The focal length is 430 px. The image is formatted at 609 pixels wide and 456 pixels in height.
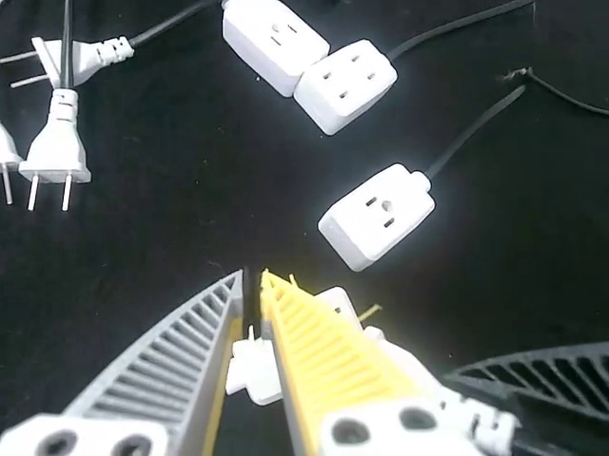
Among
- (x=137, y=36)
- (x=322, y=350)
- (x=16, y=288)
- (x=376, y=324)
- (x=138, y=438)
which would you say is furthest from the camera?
(x=137, y=36)

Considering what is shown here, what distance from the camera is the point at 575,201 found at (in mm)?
240

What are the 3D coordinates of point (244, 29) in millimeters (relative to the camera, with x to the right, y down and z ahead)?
(-24, -93, 209)

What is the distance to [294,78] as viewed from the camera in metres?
0.207

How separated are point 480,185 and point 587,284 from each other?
7.3cm

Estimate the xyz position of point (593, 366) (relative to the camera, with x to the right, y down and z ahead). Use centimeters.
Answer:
(5.8, 2.8, 8.4)

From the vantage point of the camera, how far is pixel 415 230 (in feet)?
0.689

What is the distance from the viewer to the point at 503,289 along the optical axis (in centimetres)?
21.0

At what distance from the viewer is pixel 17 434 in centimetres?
6.5

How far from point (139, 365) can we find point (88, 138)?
0.138m

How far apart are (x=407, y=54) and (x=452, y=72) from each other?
28 millimetres

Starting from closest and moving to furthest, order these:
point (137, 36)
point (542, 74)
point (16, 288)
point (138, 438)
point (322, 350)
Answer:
1. point (138, 438)
2. point (322, 350)
3. point (16, 288)
4. point (137, 36)
5. point (542, 74)

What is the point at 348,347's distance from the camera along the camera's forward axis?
8.9cm

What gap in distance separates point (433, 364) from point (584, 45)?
0.800ft

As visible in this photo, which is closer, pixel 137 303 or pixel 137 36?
pixel 137 303

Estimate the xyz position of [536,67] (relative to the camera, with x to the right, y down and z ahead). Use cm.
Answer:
(15.0, -9.6, 26.9)

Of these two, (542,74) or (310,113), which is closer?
(310,113)

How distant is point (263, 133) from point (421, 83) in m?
0.099

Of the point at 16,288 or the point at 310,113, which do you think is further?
the point at 310,113

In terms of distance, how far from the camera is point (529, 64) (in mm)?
269

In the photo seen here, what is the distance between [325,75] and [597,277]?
0.571 ft

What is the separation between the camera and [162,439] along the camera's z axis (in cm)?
6.4

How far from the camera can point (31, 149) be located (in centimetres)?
17.1
